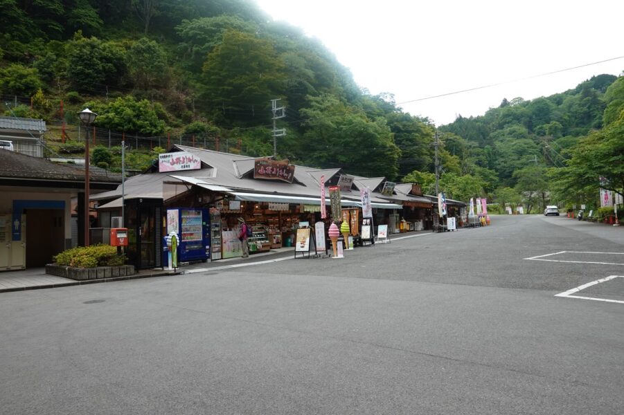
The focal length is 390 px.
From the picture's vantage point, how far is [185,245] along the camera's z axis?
16.0 meters

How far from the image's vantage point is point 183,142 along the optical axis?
39594 mm

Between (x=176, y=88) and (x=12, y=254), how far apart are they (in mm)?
39764

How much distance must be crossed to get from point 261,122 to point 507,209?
51777 mm

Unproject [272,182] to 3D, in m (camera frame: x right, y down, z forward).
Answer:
(-2.36, -1.47, 23.34)

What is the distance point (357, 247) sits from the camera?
2219 centimetres

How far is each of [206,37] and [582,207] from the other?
178 ft

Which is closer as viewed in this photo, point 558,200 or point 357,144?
point 558,200

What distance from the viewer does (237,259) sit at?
17453mm

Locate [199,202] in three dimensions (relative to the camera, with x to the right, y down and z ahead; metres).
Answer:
(-5.28, -0.24, 18.25)

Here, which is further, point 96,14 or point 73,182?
point 96,14

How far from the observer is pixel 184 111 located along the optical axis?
47.1 meters

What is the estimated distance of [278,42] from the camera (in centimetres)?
5600

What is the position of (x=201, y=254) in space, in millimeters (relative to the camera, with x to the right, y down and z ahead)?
(-4713, 1988, 16594)

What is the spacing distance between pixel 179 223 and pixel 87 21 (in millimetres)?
49238

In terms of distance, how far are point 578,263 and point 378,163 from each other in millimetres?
40474

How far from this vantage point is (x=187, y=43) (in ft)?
184

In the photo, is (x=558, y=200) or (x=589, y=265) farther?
(x=558, y=200)

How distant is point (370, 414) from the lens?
10.0 ft

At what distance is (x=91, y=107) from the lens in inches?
1469

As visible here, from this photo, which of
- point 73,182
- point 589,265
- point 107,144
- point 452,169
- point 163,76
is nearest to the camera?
point 589,265

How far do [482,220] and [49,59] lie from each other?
51.1 m

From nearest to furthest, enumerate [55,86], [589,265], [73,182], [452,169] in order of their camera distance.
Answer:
[589,265], [73,182], [55,86], [452,169]
